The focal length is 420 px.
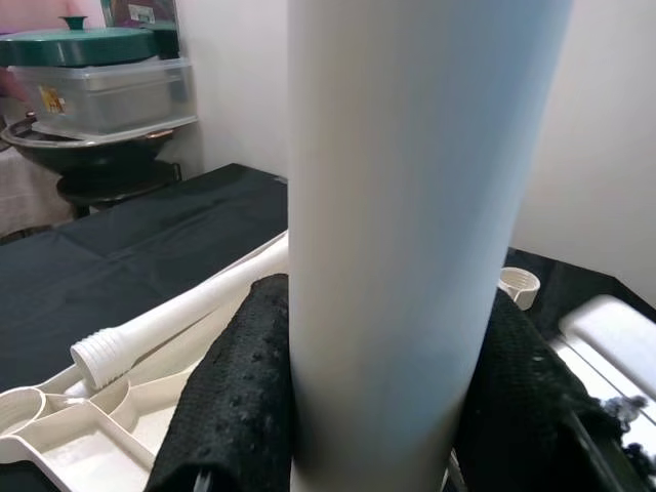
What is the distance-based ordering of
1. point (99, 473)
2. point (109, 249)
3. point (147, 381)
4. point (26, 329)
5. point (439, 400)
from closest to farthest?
point (439, 400) < point (99, 473) < point (147, 381) < point (26, 329) < point (109, 249)

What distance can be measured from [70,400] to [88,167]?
0.58m

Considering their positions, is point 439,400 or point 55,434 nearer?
point 439,400

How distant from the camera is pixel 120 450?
34.2cm

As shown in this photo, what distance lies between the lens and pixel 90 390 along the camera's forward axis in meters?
0.38

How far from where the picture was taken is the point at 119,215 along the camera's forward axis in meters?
0.77

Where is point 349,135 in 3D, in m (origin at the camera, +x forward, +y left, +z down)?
(0.055, -0.002, -0.015)

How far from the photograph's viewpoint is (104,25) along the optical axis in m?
0.93

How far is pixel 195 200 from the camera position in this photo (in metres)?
0.81

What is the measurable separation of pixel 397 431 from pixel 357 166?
40 millimetres

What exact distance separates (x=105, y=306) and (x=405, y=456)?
1.816 ft

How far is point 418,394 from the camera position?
60mm

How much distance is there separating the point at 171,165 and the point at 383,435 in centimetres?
100.6

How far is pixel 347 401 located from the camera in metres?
0.06

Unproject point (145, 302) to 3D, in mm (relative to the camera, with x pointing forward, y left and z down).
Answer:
(535, 238, 69)

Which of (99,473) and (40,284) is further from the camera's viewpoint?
(40,284)

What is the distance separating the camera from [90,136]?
2.623 ft

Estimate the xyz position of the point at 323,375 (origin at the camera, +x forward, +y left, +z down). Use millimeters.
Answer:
(62, 1, 19)

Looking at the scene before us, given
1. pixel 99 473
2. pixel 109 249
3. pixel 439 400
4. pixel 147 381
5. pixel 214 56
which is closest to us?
pixel 439 400

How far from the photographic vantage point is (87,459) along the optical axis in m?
0.33

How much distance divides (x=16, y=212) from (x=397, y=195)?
112.4 centimetres

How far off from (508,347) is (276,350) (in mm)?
36
